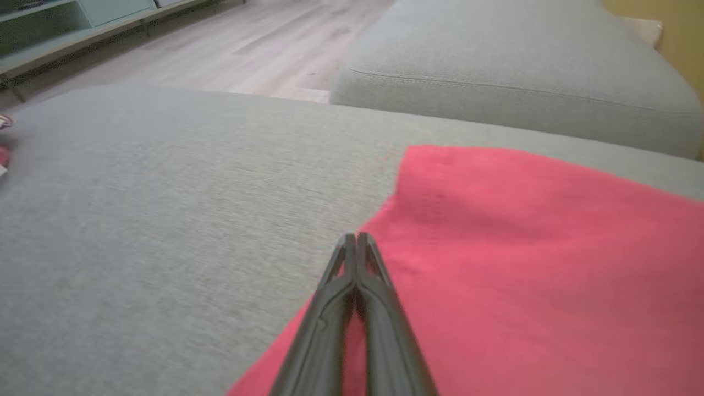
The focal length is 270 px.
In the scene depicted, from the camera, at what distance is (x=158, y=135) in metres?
0.23

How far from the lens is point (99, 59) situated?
62.83 inches

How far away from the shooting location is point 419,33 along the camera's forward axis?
1.454 feet

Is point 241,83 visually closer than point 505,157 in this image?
No

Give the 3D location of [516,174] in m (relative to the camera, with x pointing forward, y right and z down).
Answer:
(0.155, 0.095, -0.027)

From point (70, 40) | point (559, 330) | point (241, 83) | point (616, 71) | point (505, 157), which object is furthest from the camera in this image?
point (70, 40)

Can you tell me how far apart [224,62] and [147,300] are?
1654mm

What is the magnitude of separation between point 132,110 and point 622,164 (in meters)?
0.44

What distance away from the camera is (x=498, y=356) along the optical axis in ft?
0.32

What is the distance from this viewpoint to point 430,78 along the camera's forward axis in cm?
39.3

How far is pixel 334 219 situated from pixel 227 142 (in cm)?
12.6

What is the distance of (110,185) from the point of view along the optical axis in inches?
7.12

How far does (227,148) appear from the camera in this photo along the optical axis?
205mm

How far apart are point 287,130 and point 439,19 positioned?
0.44 metres

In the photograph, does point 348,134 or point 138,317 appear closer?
point 138,317

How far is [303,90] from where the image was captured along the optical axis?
1146 millimetres

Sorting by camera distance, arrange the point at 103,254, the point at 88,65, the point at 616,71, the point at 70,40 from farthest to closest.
the point at 88,65 > the point at 70,40 > the point at 616,71 > the point at 103,254

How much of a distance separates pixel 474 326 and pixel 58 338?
17.8 cm

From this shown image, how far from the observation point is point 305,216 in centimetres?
15.0

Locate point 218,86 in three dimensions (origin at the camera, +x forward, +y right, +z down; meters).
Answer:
(1.204, -0.601, -0.602)

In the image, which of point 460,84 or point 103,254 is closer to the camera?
point 103,254

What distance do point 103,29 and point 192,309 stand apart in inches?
87.68

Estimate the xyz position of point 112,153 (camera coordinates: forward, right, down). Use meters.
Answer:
(0.209, -0.190, -0.053)
